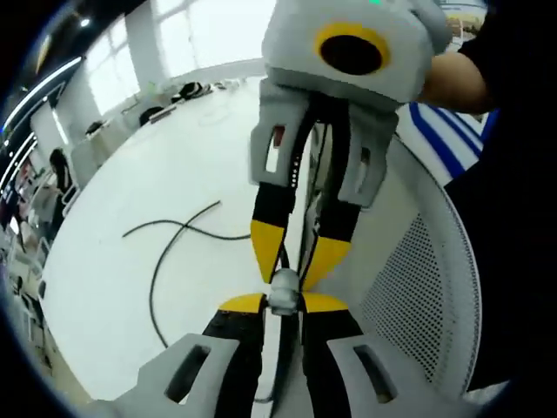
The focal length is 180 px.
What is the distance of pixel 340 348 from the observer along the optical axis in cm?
5.0

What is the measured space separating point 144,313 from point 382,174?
0.434 meters

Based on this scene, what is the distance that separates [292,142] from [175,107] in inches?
54.79

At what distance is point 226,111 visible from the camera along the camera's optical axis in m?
0.811

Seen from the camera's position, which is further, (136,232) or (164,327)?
(136,232)

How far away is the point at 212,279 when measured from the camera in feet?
1.004

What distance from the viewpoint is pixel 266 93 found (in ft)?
0.287

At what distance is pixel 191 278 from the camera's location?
30.7cm

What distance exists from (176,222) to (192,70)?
2.306 metres

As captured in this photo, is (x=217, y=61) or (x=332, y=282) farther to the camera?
(x=217, y=61)

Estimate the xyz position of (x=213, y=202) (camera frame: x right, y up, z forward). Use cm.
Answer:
(-16.4, 2.1, 42.4)

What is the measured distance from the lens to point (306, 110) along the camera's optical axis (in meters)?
0.088

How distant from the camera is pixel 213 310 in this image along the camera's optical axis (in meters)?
0.270

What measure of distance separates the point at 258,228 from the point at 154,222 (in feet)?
1.404

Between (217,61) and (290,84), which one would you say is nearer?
(290,84)

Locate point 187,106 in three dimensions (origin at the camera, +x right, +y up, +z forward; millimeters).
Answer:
(-651, 725, 1007)

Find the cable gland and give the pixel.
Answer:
(284, 292)

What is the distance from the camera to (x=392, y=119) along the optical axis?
83 millimetres
